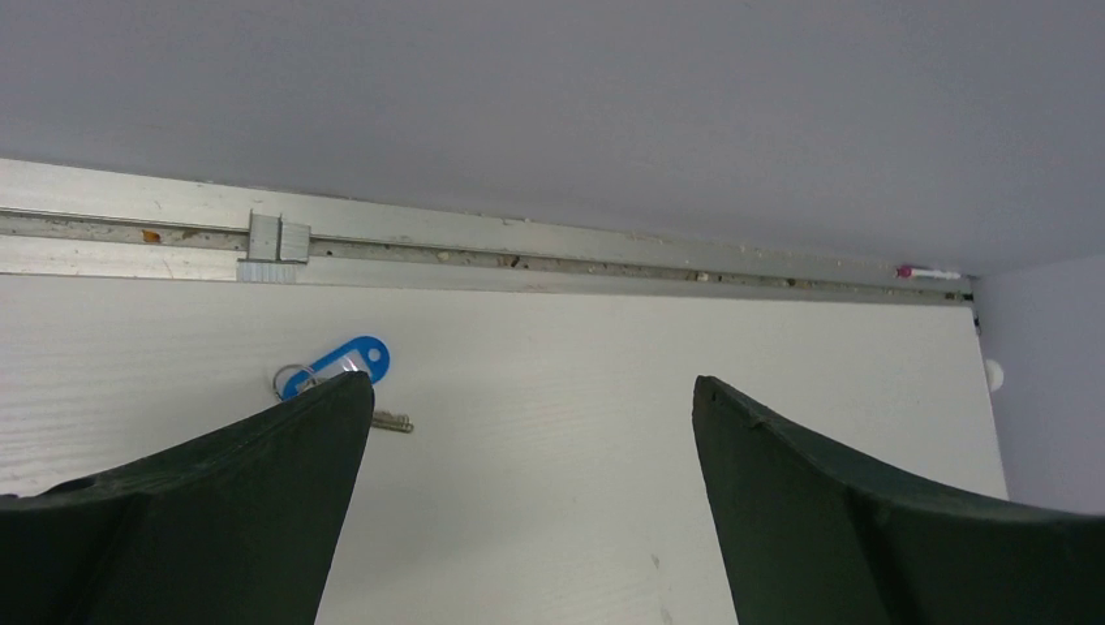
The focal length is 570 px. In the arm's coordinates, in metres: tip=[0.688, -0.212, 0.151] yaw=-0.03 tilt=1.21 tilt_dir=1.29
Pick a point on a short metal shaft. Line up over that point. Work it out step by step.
Short metal shaft: pixel (391, 422)
Spot straight below the gripper: (385, 415)
Error right in the picture ≈ 0.002 m
Error up in the picture ≈ -0.003 m
Picture right, in the arm's axes = (cos(yaw), sin(yaw)) = (cos(-0.03), sin(-0.03)) = (1.000, -0.030)
Picture up, in the arm's axes = (-sin(yaw), cos(yaw)) = (0.030, 1.000)
Move = error right × picture right + error up × picture up = 0.002 × (1.000, -0.030) + (-0.003) × (0.030, 1.000) = (0.002, -0.003) m
Target = tip + move = (0.688, -0.212) + (0.002, -0.003) = (0.690, -0.215) m
Length of the move = √(0.002² + (-0.003)²) = 0.004 m
Lined up before the move (within 0.02 m)? 0.004 < 0.02, so yes
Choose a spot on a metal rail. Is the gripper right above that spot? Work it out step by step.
Metal rail: pixel (521, 248)
Spot straight below the gripper: (385, 415)
Error right in the picture ≈ 0.068 m
Error up in the picture ≈ 0.095 m
Picture right, in the arm's axes = (cos(yaw), sin(yaw)) = (cos(-0.03), sin(-0.03)) = (1.000, -0.030)
Picture up, in the arm's axes = (-sin(yaw), cos(yaw)) = (0.030, 1.000)
Move = error right × picture right + error up × picture up = 0.068 × (1.000, -0.030) + 0.095 × (0.030, 1.000) = (0.071, 0.093) m
Target = tip + move = (0.688, -0.212) + (0.071, 0.093) = (0.759, -0.119) m
Length of the move = √(0.071² + 0.093²) = 0.117 m
Lined up (within 0.02 m)? 0.117 ≥ 0.02, so no
